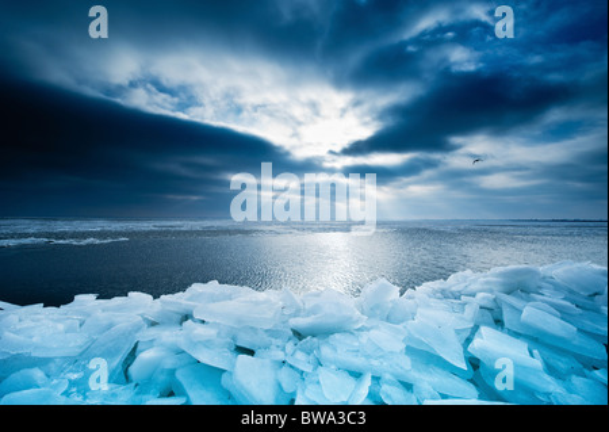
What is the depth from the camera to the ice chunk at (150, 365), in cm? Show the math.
Edge pixels: (129, 379), (164, 348)
Physical size across the line of sight ≈ 31.9 cm
Size in pixels = √((164 - 129)² + (379 - 348)²) = 47 px
Focal length ≈ 240 px
Distance from the camera = focal length · physical size / size in pixels = 240 · 31.9 / 47 = 162.9 cm
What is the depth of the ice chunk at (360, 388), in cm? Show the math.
Edge pixels: (369, 373), (353, 404)
Physical size across the line of sight ≈ 20.9 cm
Size in pixels = √((369 - 353)² + (404 - 373)²) = 35 px
Distance from the camera = focal length · physical size / size in pixels = 240 · 20.9 / 35 = 143.3 cm
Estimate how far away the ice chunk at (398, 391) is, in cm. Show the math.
Edge pixels: (380, 395), (415, 395)
Physical size across the line of sight ≈ 21.3 cm
Size in pixels = 415 - 380 = 35 px
Distance from the camera = focal length · physical size / size in pixels = 240 · 21.3 / 35 = 146.1 cm
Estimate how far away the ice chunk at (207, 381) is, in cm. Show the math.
Edge pixels: (175, 372), (232, 403)
Physical size across the line of sight ≈ 40.5 cm
Size in pixels = √((232 - 175)² + (403 - 372)²) = 65 px
Distance from the camera = focal length · physical size / size in pixels = 240 · 40.5 / 65 = 149.5 cm
